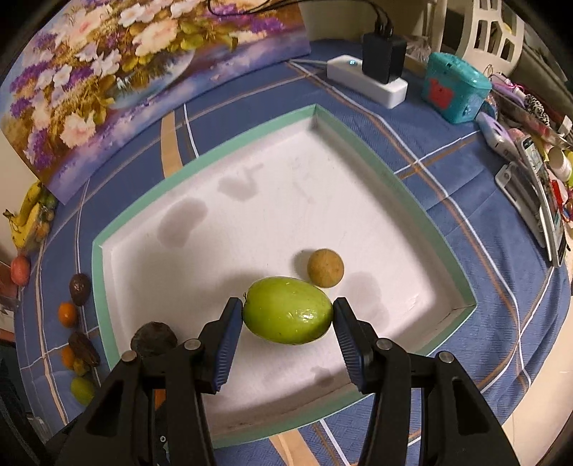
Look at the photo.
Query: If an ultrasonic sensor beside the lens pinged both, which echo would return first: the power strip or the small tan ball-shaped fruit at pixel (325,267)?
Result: the small tan ball-shaped fruit
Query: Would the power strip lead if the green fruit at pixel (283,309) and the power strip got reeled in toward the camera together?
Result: no
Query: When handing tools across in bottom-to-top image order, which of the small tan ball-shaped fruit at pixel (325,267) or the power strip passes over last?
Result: the power strip
